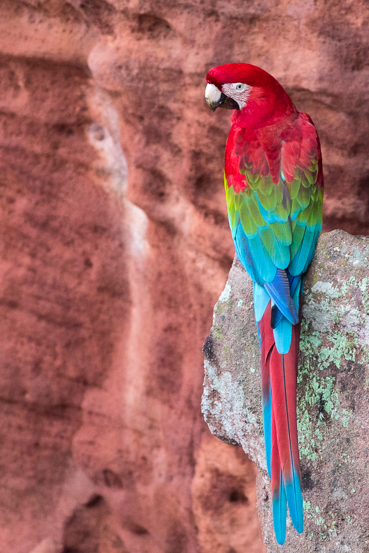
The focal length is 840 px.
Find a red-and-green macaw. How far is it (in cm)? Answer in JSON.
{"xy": [271, 246], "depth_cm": 148.3}
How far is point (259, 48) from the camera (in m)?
1.924
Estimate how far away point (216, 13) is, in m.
1.938
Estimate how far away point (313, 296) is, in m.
1.497
